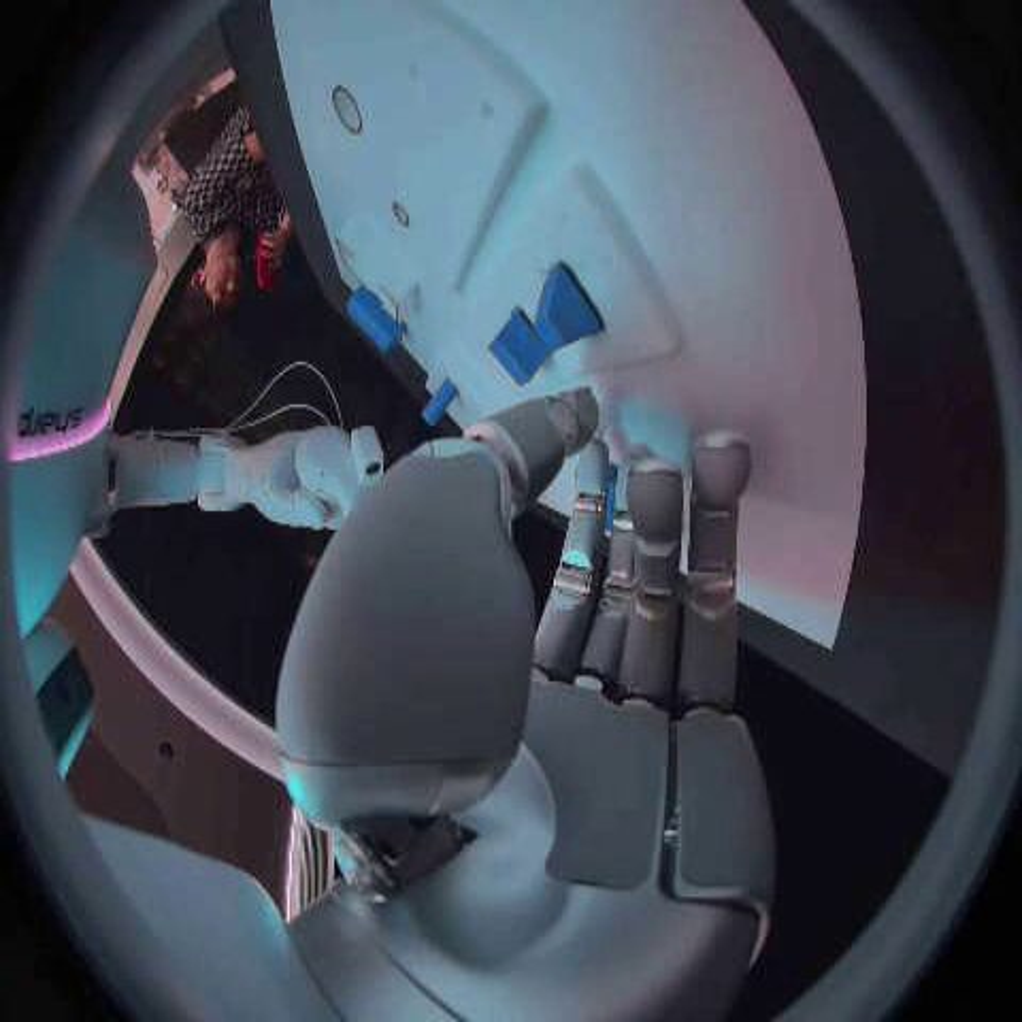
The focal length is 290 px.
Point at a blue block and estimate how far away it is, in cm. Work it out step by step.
Position in the image: (565, 314)
Opposite edges: (547, 280), (577, 339)
Size in the image = sqrt((577 - 547)^2 + (339 - 280)^2) = 66 px
Physical size: about 1.9 cm
Depth = focal length * physical size / size in the image = 290 * 1.9 / 66 = 8.3 cm
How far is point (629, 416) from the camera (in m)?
0.129
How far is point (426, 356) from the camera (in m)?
0.287
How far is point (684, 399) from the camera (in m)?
0.096
